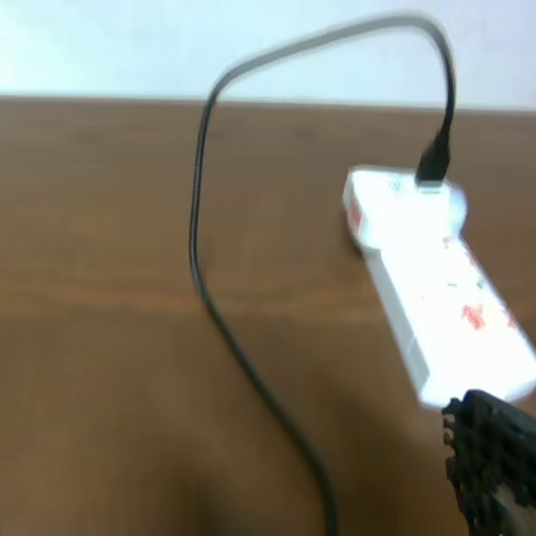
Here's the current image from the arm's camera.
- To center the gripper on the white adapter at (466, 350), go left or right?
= right
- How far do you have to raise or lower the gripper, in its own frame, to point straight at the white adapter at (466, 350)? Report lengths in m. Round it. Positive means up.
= -0.07
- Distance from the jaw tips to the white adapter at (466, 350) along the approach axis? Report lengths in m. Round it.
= 0.13
